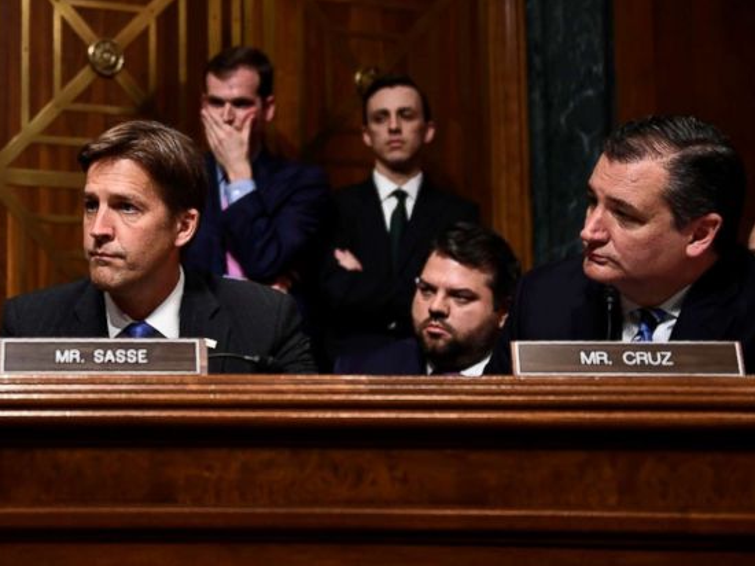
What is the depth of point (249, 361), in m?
2.875
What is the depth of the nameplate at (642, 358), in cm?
208.8
